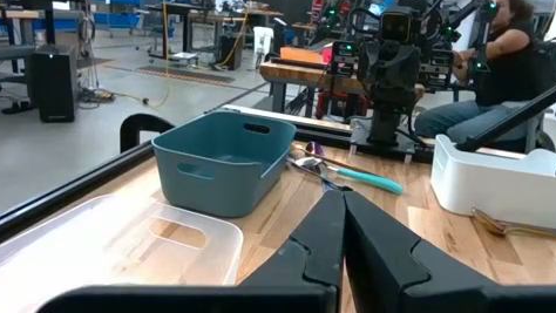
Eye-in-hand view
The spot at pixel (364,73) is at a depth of 0.57 metres.
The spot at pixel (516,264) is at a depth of 0.43 metres.
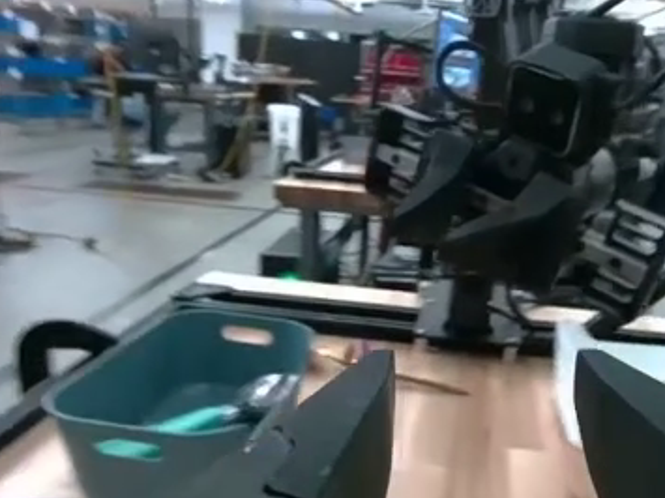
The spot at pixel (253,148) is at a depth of 5.83 metres.
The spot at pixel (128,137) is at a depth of 5.84 metres.
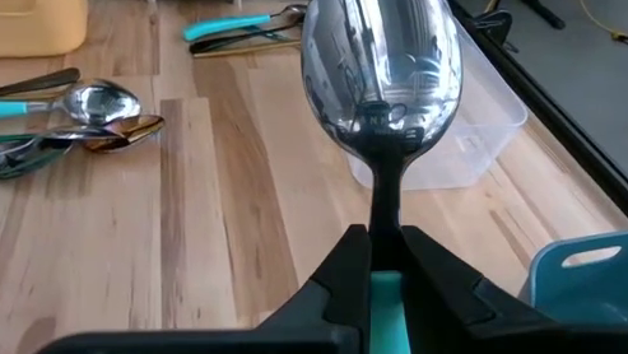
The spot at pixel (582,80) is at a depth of 2.23 metres.
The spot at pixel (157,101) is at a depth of 0.40 metres.
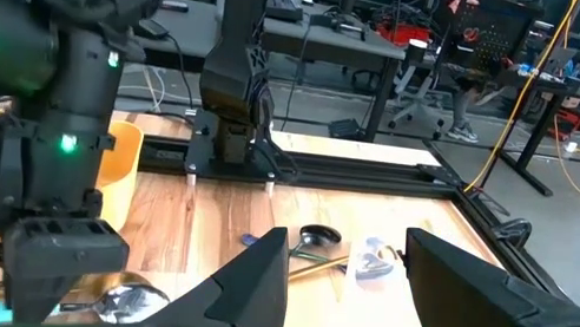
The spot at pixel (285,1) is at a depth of 0.99 metres.
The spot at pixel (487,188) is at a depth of 2.61 metres.
